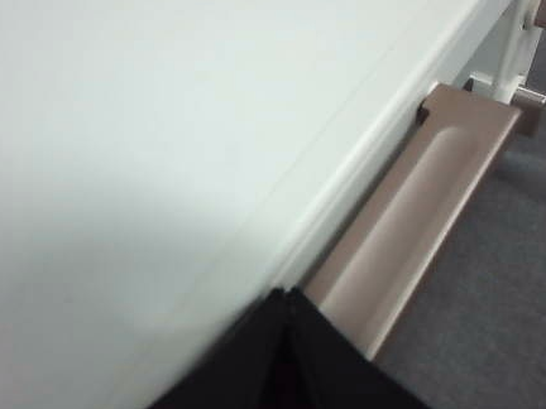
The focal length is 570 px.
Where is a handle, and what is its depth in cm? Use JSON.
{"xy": [364, 285], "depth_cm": 13.6}
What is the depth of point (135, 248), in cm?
14.0
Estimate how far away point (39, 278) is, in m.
0.139
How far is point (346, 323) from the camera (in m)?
0.131
